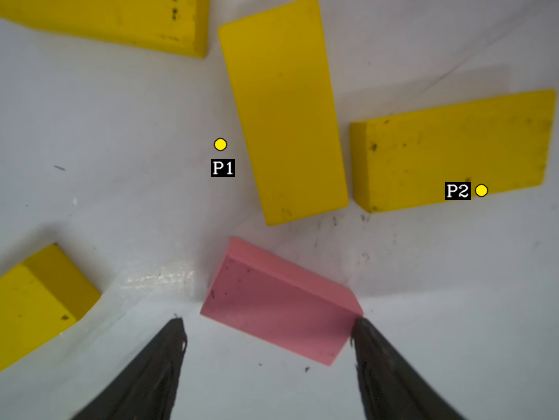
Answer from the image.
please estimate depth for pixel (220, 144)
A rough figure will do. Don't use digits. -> eighty-nine millimetres
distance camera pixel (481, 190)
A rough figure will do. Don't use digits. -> eighty-six millimetres
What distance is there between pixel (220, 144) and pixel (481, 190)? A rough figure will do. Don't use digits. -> ninety-five millimetres
